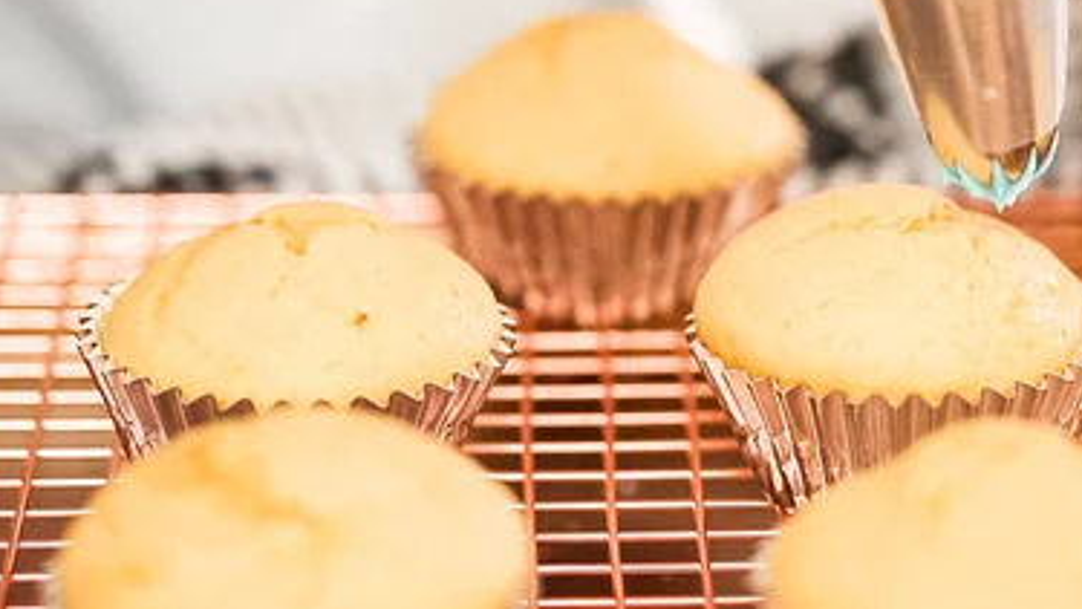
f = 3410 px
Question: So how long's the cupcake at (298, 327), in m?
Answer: 0.070

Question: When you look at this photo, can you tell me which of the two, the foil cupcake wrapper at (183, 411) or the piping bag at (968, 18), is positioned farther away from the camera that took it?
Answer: foil cupcake wrapper

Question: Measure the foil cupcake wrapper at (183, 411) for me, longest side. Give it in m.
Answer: 0.064

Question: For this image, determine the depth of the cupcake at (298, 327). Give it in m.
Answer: 0.555

